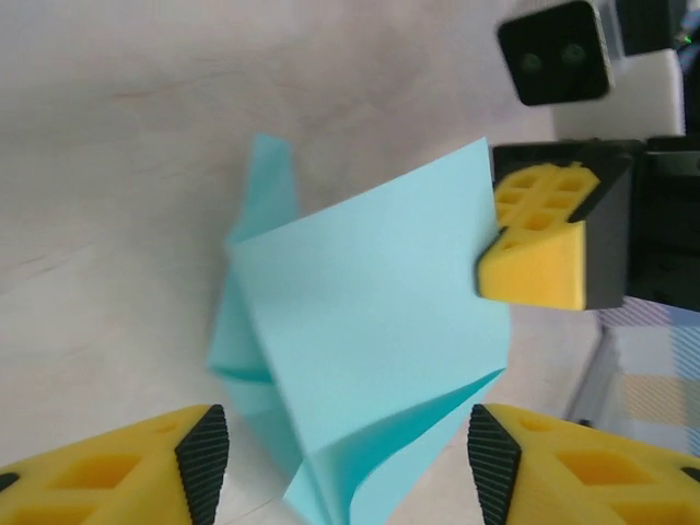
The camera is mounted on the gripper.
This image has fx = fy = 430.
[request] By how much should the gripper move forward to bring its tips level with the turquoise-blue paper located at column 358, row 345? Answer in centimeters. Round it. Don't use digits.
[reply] five centimetres
